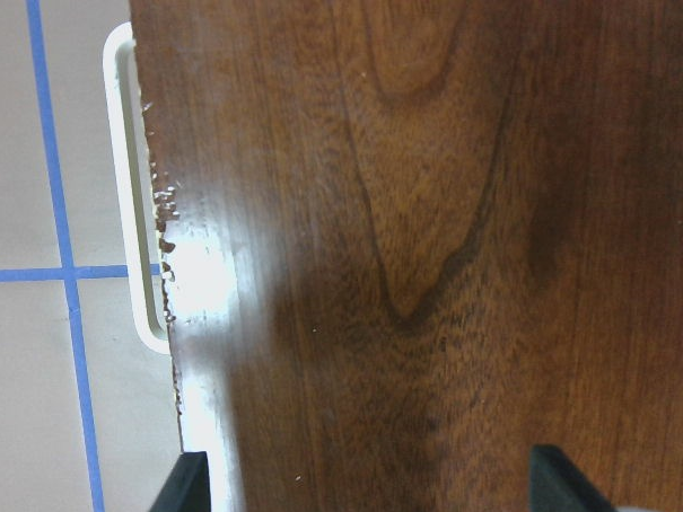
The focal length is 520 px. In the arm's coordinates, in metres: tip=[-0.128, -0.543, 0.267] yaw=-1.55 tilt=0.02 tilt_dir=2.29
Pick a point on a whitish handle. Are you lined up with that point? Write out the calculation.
Whitish handle: pixel (130, 202)
Spot straight below the gripper: (356, 380)
Offset right in the image ≈ -0.126 m
Offset up in the image ≈ 0.082 m
Image right, in the arm's axes = (cos(yaw), sin(yaw)) = (cos(-1.55), sin(-1.55)) = (0.021, -1.000)
Image up, in the arm's axes = (-sin(yaw), cos(yaw)) = (1.000, 0.021)
Move = offset right × image right + offset up × image up = -0.126 × (0.021, -1.000) + 0.082 × (1.000, 0.021) = (0.079, 0.128) m
Goal = tip + move = (-0.128, -0.543) + (0.079, 0.128) = (-0.049, -0.415) m
Length of the move = √(0.079² + 0.128²) = 0.150 m
Lined up (within 0.02 m)? 0.150 ≥ 0.02, so no
